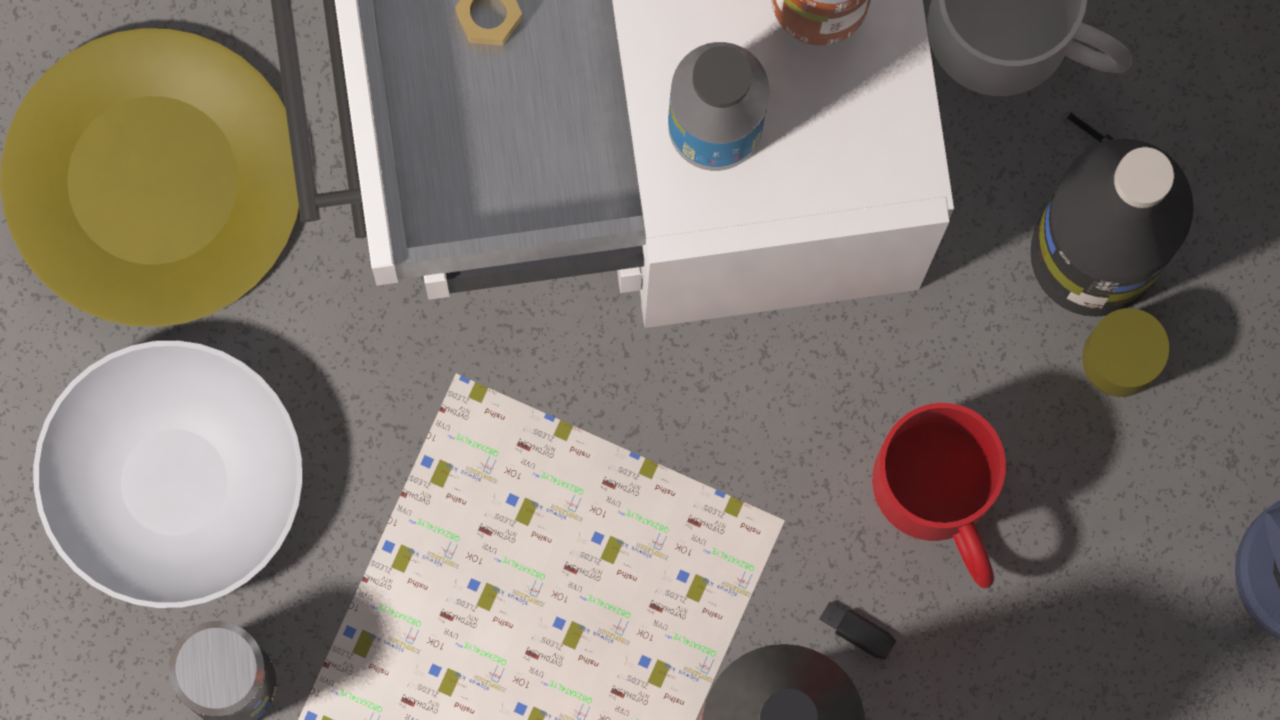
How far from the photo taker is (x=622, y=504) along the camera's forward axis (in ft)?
10.825

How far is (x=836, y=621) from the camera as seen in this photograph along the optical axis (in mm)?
3286

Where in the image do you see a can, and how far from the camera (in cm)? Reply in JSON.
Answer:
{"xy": [222, 673], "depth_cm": 315.2}

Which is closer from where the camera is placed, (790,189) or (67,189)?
(790,189)

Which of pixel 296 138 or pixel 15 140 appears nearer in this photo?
pixel 296 138

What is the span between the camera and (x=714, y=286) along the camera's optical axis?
3.168 m

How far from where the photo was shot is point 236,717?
3.194 metres

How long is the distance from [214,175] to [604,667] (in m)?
0.367

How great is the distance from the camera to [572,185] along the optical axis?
10.254 feet

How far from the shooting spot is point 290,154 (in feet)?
10.850

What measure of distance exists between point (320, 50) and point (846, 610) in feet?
1.478

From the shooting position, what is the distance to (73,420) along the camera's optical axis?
327.1cm

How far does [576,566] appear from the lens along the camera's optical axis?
3295mm

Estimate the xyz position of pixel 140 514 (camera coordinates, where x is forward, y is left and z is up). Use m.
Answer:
(3.292, 0.290, -0.090)

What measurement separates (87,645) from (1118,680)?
0.598m

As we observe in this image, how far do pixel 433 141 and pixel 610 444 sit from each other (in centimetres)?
26.3

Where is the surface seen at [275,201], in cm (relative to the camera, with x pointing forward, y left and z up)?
(330.6, 21.3, 9.2)

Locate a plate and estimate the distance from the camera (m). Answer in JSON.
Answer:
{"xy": [149, 177], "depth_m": 3.316}
